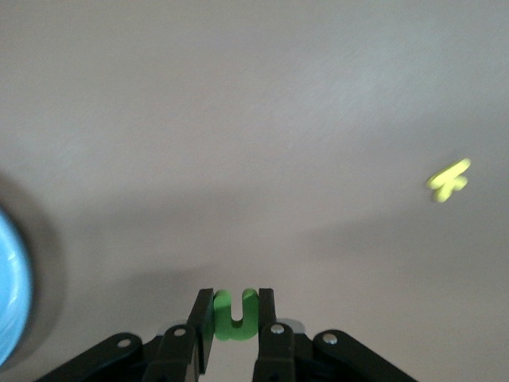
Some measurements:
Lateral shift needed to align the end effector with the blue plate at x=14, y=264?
0.187 metres to the left
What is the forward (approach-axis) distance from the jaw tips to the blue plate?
About 0.088 metres
